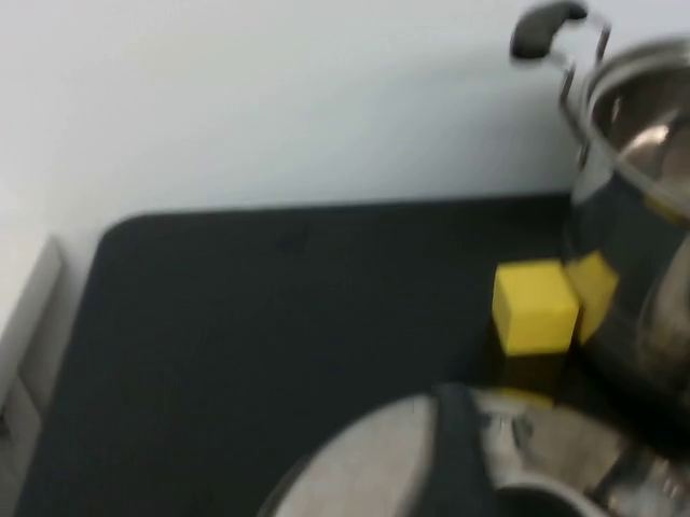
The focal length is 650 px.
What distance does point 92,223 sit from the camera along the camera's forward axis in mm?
557

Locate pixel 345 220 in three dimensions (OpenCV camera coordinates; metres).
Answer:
(0.004, -0.038, 0.528)

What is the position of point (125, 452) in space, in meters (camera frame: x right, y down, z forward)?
(-0.119, 0.103, 0.361)

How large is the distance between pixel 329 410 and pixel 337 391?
0.015m

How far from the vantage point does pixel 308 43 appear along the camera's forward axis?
46.8cm

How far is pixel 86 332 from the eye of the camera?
440 millimetres

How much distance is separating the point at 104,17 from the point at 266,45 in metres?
0.113

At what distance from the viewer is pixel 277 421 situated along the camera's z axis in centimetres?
37.4

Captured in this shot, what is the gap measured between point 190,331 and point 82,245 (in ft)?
0.634

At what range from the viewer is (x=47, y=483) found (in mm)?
350

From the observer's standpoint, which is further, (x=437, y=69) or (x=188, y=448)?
(x=437, y=69)

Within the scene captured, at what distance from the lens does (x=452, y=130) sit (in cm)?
51.9

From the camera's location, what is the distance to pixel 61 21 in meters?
0.456

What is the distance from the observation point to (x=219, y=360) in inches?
16.23

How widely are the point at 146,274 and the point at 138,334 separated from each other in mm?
66

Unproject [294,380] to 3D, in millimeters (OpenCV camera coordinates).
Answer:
(-28, 70, 398)

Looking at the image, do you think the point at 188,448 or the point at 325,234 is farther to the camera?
the point at 325,234

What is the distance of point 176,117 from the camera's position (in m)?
0.502

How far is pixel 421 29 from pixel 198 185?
0.705 ft

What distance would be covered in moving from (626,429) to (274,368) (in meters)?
0.206
